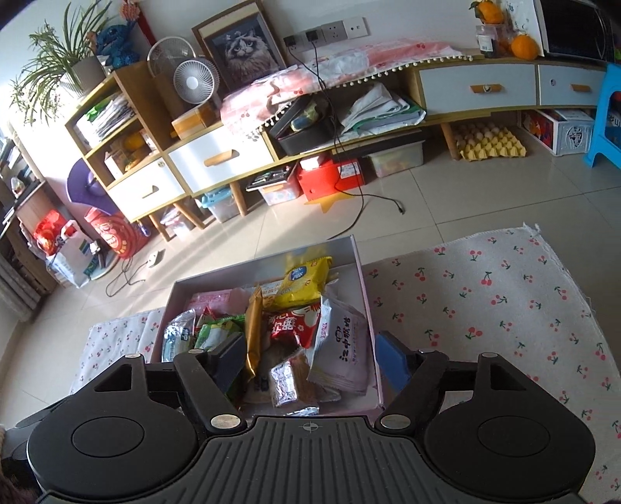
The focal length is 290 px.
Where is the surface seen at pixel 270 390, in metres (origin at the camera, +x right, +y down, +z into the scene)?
(-0.038, 0.114, 0.248)

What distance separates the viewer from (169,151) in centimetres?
90.5

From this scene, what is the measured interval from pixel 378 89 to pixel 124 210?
1149 mm

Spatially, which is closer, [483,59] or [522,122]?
[483,59]

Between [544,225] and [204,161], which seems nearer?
[544,225]

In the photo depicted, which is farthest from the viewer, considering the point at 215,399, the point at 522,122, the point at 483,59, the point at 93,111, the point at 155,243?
the point at 155,243

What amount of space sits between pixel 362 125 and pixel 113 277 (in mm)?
1389

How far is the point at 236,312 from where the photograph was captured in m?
0.33

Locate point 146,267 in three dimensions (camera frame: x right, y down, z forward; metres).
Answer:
(-0.771, 0.003, 1.198)

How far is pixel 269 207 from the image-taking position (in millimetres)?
1129

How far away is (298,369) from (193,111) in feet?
3.10

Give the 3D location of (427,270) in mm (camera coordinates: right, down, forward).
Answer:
(129, 3, 305)

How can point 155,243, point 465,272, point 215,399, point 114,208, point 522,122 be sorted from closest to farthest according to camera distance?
point 215,399, point 465,272, point 522,122, point 114,208, point 155,243

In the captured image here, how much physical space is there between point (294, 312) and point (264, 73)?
1.04m

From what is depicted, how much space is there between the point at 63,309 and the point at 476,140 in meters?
2.44

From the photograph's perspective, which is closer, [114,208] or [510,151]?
[510,151]

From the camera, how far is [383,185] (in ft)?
3.21

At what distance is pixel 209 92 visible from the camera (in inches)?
33.66

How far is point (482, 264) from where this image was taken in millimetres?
279

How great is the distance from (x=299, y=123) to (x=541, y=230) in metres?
0.79

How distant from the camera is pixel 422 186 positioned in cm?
90.6

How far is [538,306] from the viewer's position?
0.714ft

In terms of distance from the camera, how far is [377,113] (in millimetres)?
815
